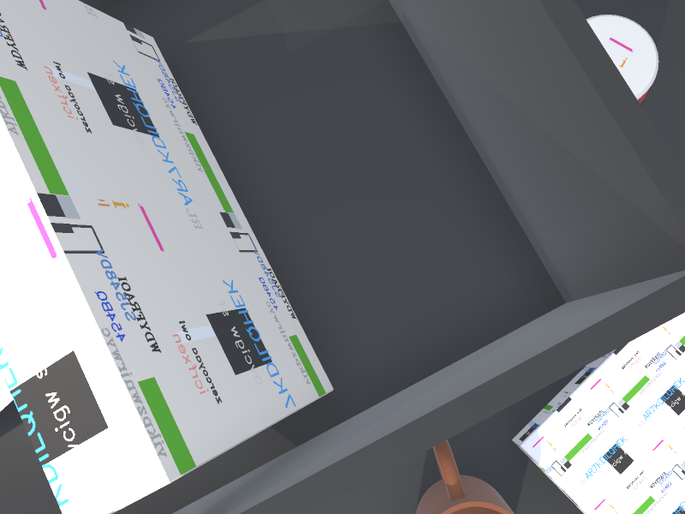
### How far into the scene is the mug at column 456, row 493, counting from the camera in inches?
15.9 inches or so.

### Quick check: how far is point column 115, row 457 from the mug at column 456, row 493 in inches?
~8.2 inches

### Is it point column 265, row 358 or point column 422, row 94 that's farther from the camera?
Point column 422, row 94 is the more distant one.

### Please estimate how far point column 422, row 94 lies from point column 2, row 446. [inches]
Roughly 16.2 inches.

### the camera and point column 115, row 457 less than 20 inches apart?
Yep

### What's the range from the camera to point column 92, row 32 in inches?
Looks like 17.1 inches.

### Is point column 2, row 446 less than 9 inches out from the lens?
Nope

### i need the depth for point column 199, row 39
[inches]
About 21.0 inches from the camera.

